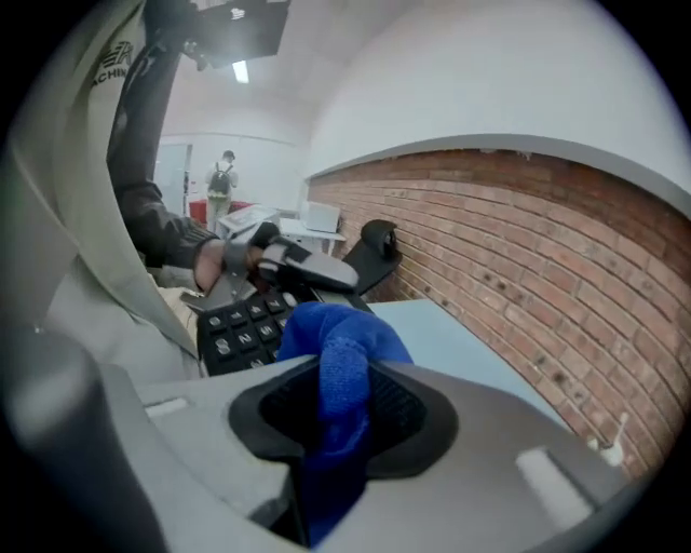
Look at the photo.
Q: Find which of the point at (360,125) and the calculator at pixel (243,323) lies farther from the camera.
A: point at (360,125)
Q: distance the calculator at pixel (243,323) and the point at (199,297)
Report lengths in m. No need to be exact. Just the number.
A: 0.07
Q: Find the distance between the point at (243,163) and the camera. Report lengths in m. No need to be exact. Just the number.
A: 2.58
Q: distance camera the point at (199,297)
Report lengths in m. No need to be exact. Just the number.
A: 0.13
